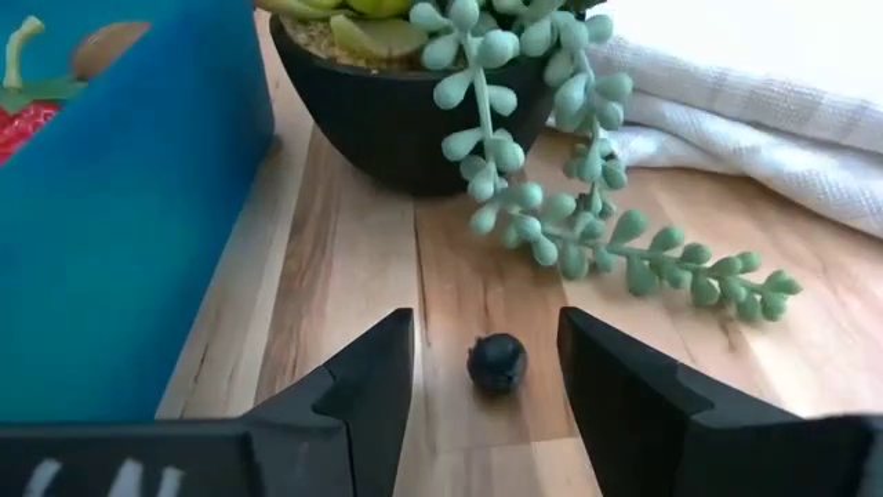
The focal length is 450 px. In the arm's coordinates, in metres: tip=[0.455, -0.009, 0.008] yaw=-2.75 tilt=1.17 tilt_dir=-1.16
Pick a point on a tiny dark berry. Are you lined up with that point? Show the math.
Tiny dark berry: pixel (495, 362)
Where the gripper would land if lowered straight down: (494, 333)
Error right in the picture ≈ 0.000 m
Error up in the picture ≈ -0.008 m
Picture right, in the arm's axes = (cos(yaw), sin(yaw)) = (cos(-2.75), sin(-2.75)) = (-0.924, -0.382)
Picture up, in the arm's axes = (-sin(yaw), cos(yaw)) = (0.382, -0.924)
Move = error right × picture right + error up × picture up = 0.000 × (-0.924, -0.382) + (-0.008) × (0.382, -0.924) = (-0.003, 0.007) m
Goal = tip + move = (0.455, -0.009) + (-0.003, 0.007) = (0.452, -0.002) m
Length of the move = √((-0.003)² + 0.007²) = 0.008 m
Lined up (within 0.02 m)? 0.008 < 0.02, so yes
